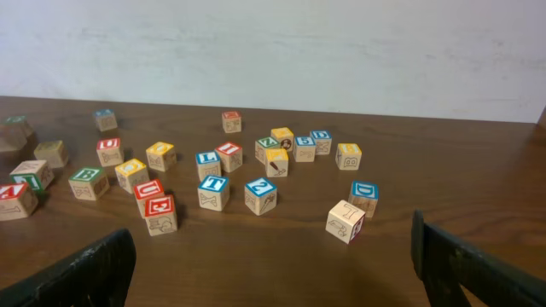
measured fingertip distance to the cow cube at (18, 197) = 35.7 centimetres
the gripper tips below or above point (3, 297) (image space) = above
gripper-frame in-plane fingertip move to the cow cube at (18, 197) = left by 28.6 centimetres, down by 10.4 centimetres
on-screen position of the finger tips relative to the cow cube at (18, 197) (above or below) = below
